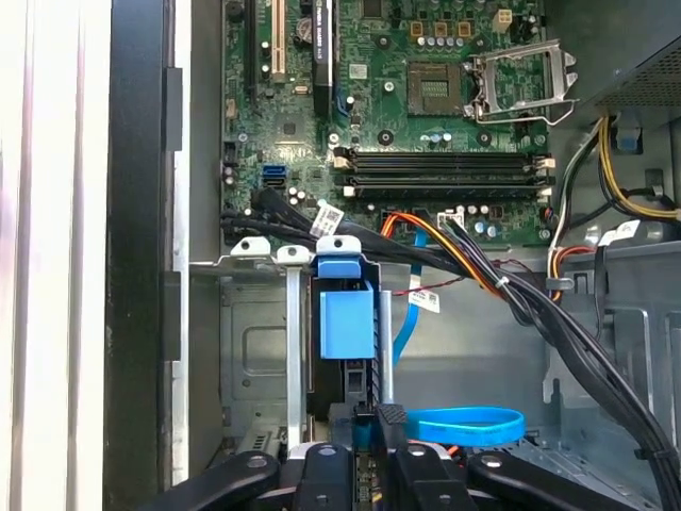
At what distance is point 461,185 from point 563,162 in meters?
0.100

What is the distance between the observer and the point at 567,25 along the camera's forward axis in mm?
303

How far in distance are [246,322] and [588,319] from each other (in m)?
0.231

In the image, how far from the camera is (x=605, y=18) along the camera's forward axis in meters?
0.265

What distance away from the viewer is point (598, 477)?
0.258m

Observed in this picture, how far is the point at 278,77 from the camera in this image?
11.95 inches

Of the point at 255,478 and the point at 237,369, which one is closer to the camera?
the point at 255,478

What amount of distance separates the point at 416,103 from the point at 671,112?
18.7cm

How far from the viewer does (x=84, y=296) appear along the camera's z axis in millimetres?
315

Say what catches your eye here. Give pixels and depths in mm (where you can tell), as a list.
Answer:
- looped blue data cable (468, 426)
- motherboard (426, 105): 315 mm
- metal drive cage (250, 318): 316 mm
- disk (345, 318): 165 mm

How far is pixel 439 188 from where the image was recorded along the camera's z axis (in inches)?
11.53

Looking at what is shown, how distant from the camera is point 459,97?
0.317 meters

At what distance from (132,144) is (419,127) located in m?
0.223

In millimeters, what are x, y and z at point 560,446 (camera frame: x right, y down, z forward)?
(162, 135, 306)

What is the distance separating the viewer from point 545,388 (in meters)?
0.267

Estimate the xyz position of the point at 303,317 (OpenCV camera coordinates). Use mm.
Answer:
(-14, 22, 169)

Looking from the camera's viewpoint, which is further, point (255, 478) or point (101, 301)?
point (101, 301)

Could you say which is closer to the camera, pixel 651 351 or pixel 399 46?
pixel 651 351
